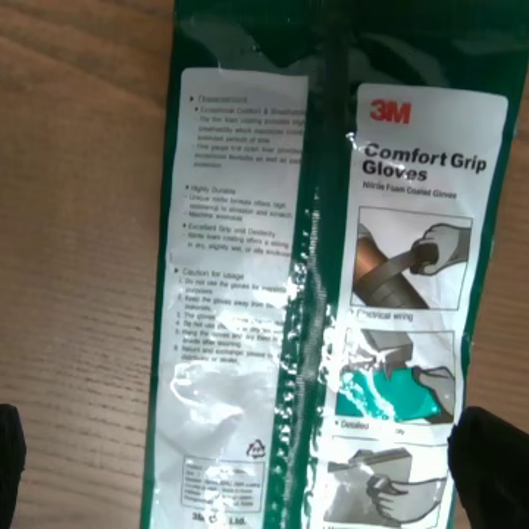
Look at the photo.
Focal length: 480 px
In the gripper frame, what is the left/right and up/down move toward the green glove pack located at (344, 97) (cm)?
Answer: 4.3 right / 5.0 up
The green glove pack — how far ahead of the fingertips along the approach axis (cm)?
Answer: 11.9
